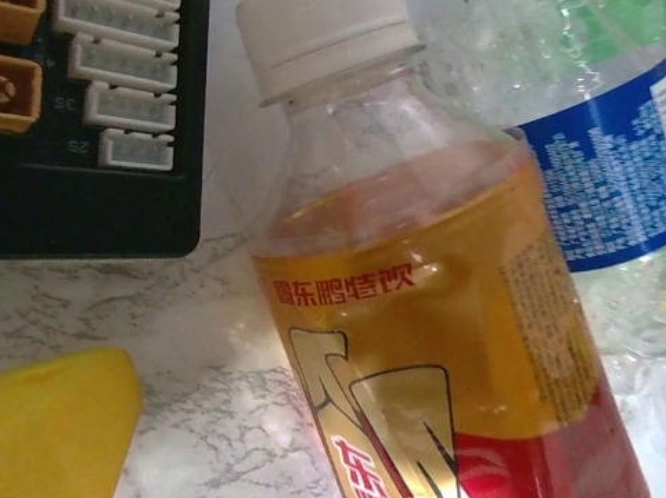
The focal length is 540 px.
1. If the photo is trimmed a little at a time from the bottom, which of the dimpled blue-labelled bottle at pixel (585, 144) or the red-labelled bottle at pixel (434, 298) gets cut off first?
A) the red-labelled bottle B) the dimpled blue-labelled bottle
A)
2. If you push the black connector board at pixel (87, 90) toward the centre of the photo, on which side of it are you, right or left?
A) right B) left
B)
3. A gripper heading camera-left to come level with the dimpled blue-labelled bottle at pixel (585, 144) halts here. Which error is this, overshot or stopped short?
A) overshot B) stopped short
A)
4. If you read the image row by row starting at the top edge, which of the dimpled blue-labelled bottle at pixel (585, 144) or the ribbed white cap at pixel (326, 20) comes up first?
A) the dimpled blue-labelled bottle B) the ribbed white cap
B)
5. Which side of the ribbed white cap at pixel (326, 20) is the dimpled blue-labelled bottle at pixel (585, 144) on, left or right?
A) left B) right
B)
